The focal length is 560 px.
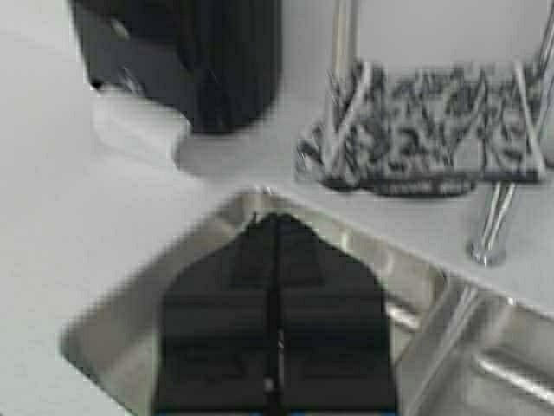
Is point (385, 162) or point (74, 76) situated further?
point (74, 76)

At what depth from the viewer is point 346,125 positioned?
21.28 inches

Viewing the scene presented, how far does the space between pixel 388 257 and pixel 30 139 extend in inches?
24.35

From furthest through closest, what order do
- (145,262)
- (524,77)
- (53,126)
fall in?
(53,126) → (145,262) → (524,77)

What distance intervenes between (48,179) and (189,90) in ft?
0.99

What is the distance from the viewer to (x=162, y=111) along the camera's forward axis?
2.524ft

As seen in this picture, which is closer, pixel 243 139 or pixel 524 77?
pixel 524 77

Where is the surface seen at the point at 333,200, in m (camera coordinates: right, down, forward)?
(0.049, 0.007, 0.801)

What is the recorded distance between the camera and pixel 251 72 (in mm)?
748

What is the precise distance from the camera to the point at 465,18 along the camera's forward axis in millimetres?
592

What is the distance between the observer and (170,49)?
2.151ft

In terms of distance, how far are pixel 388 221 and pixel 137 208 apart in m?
0.35

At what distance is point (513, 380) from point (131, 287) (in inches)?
19.13

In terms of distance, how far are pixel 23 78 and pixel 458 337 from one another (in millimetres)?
920

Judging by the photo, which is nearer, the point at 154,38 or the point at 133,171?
the point at 154,38

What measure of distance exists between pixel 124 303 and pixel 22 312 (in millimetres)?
115

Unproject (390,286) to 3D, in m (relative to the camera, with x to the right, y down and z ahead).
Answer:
(0.117, 0.116, 0.710)

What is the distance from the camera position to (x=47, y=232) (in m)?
0.75

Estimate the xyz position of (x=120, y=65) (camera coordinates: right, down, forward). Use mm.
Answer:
(-242, -177, 751)

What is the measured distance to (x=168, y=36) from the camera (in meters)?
0.65

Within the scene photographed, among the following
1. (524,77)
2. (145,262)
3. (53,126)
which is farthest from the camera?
(53,126)

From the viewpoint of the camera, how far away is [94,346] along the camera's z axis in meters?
0.68

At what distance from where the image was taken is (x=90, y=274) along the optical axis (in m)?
0.70
